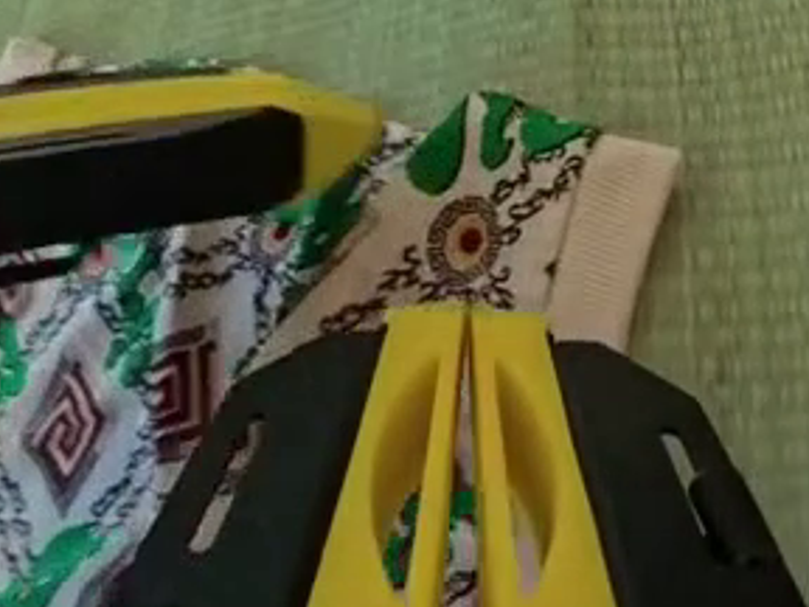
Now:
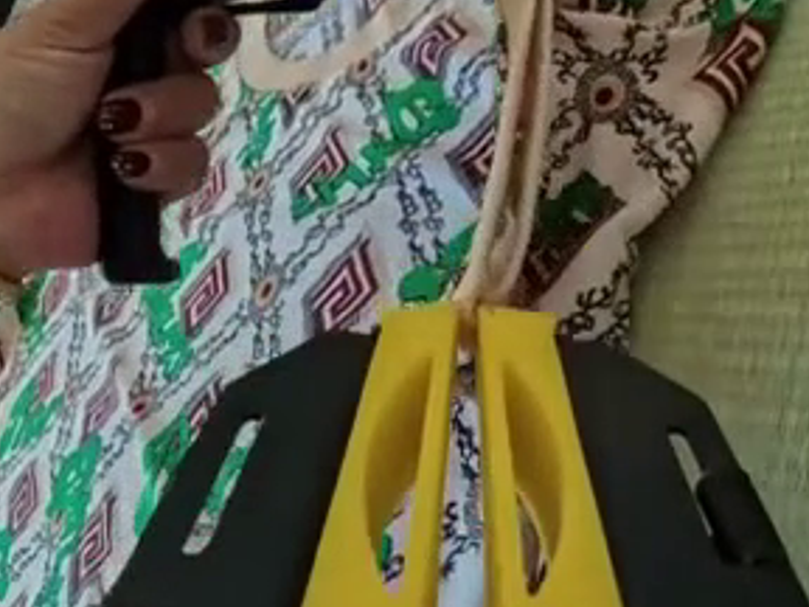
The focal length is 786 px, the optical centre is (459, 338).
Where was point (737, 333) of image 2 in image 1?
out of view
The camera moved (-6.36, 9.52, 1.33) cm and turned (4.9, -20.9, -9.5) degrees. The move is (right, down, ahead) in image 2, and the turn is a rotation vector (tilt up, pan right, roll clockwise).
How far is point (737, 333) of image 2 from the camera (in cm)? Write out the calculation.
Match in image 1: out of view, so can't triangulate
Depth: about 19.8 cm
